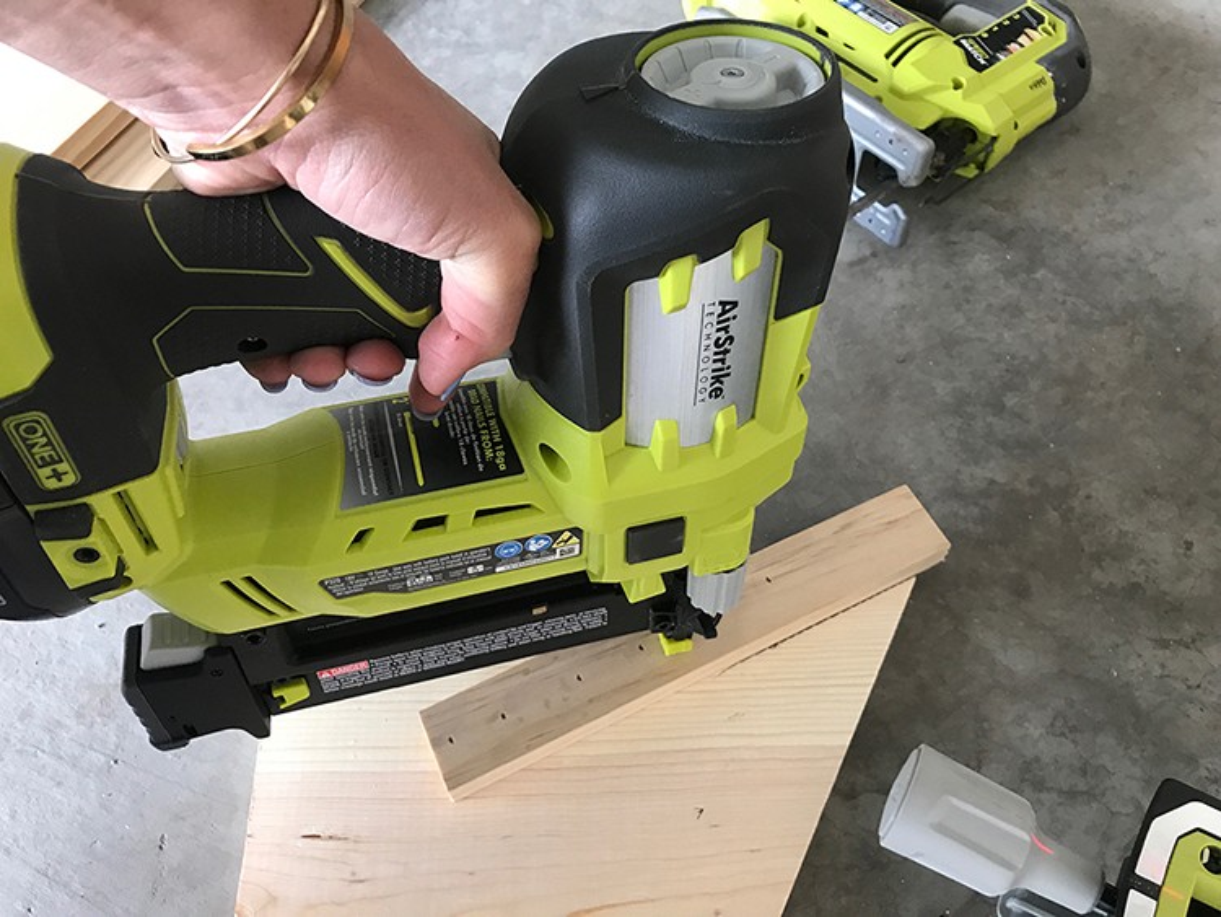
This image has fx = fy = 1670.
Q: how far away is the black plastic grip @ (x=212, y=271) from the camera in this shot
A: 18.4 inches
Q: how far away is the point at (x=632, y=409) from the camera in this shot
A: 20.2 inches
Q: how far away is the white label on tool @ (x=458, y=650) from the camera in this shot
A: 24.1 inches
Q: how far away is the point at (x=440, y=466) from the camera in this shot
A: 21.7 inches
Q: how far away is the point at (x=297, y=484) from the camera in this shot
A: 21.3 inches
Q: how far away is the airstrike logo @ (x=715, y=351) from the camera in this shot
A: 19.8 inches
